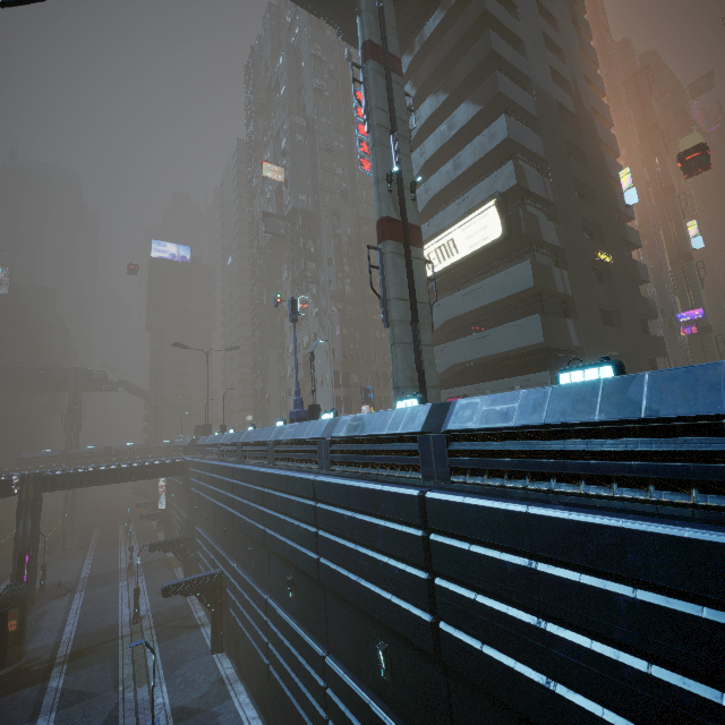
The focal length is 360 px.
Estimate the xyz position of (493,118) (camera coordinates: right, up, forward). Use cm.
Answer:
(828, 1546, 2295)

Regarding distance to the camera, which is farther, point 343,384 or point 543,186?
point 343,384

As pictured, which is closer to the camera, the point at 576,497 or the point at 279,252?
the point at 576,497

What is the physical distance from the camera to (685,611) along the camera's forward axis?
468 cm

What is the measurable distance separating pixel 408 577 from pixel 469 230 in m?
19.2

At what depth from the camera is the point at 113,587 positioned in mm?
36312

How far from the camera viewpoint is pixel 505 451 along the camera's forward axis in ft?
25.1

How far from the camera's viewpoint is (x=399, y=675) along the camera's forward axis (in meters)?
9.59

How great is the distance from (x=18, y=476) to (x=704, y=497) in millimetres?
48798

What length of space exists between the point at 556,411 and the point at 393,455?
496 cm

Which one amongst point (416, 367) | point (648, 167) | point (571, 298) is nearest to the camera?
point (416, 367)

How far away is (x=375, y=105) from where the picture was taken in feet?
53.0

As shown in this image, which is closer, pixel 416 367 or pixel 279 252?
pixel 416 367

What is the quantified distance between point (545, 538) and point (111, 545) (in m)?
64.9

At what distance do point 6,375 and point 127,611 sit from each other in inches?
2669

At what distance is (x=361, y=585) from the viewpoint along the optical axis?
10.8m

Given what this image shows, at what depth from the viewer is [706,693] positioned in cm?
451

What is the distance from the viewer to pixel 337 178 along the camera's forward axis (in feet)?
161

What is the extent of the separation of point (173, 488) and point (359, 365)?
98.7 ft

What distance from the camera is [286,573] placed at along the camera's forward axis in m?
16.1

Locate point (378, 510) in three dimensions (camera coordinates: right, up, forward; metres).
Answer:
(0.46, -4.16, 10.21)

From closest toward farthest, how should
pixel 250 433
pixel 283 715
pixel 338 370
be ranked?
pixel 283 715 < pixel 250 433 < pixel 338 370

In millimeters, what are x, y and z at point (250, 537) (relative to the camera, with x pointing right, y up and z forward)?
(-6291, -9867, 20438)
